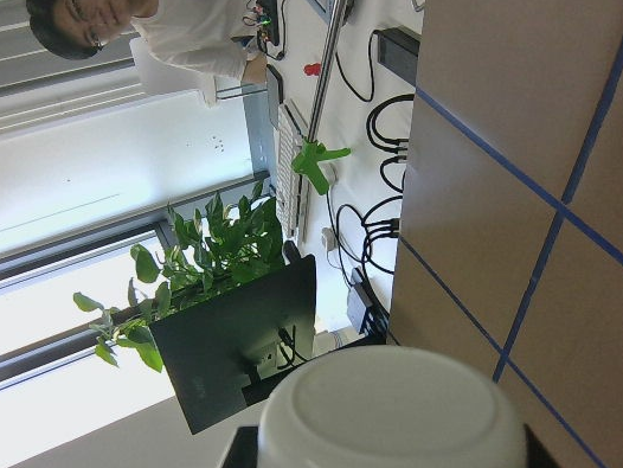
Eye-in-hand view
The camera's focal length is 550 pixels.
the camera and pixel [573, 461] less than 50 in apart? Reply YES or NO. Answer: YES.
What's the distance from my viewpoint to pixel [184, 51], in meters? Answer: 1.573
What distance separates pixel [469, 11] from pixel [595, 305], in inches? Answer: 11.8
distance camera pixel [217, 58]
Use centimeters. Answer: 161.7
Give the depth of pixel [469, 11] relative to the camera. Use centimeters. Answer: 52.0
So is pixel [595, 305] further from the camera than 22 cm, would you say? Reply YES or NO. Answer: YES.
